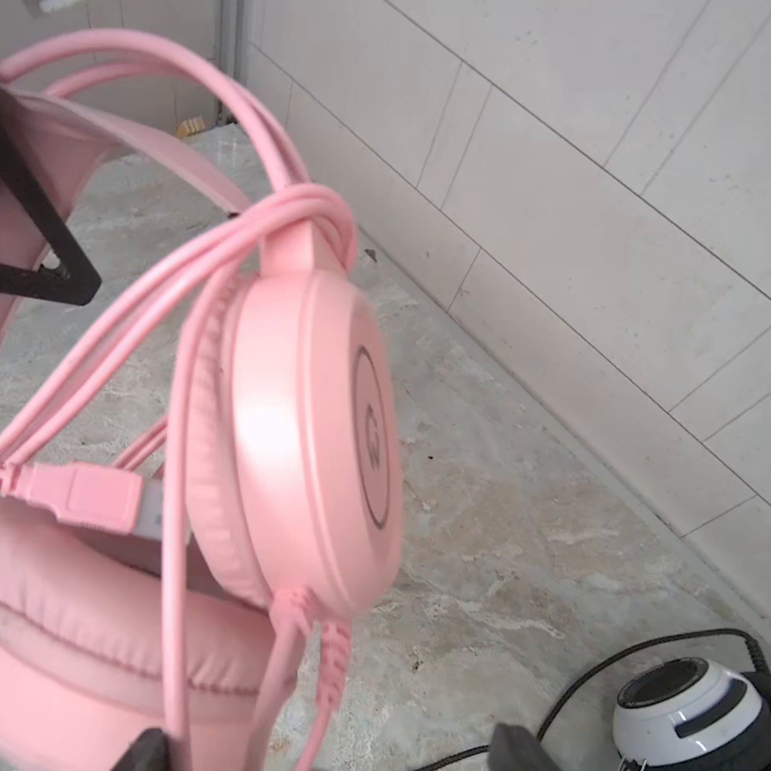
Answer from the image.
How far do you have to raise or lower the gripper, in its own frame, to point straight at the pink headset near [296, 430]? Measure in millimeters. up 41 millimetres
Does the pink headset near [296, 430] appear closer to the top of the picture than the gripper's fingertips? yes
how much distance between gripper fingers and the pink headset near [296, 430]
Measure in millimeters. 57 millimetres
